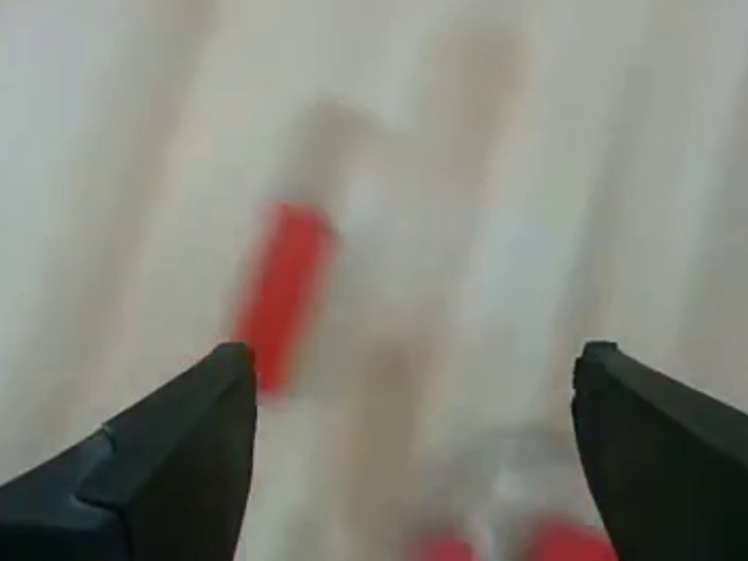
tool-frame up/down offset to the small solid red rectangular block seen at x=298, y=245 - Down 3.7 centimeters
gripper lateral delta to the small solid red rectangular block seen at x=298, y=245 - Left 3.3 centimeters
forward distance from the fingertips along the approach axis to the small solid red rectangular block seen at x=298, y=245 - 16.3 centimeters
